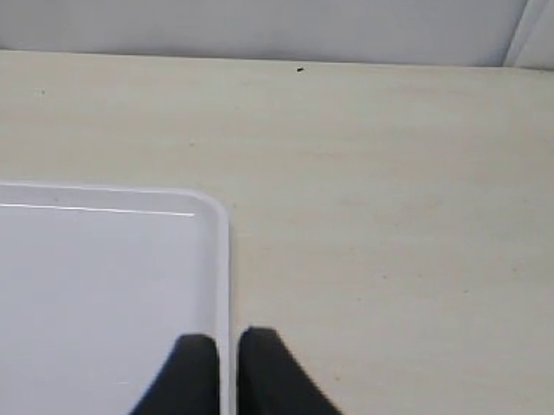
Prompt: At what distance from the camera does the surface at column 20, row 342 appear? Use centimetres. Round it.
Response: 36 centimetres.

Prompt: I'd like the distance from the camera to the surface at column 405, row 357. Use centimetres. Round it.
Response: 39 centimetres.

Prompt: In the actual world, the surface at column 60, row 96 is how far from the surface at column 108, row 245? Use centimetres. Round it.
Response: 22 centimetres.

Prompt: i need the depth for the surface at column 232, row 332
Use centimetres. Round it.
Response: 39 centimetres.

